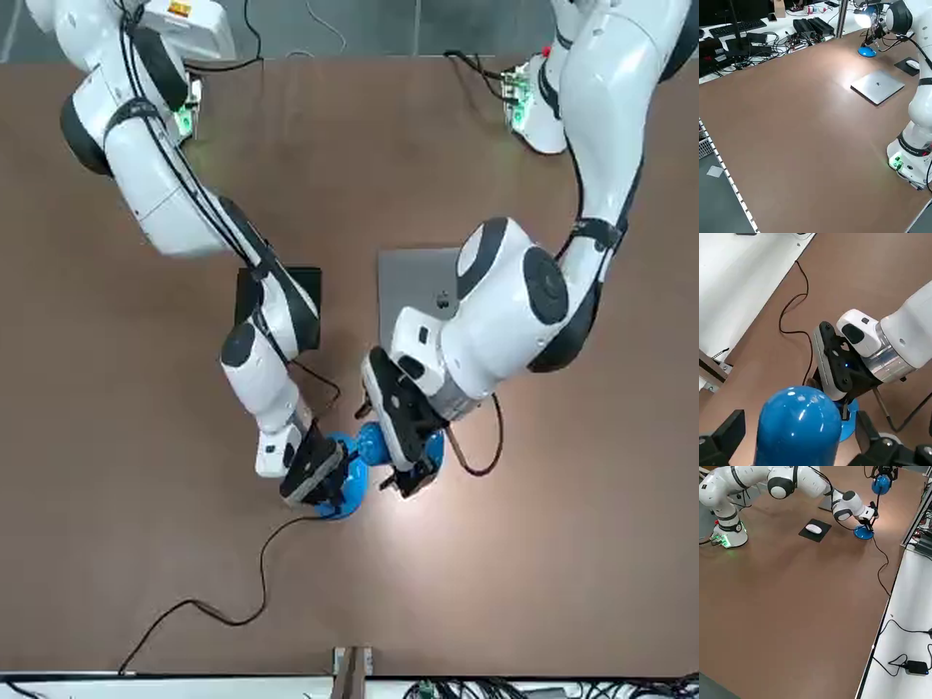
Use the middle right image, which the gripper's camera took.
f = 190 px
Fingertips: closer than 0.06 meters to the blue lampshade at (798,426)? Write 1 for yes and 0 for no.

1

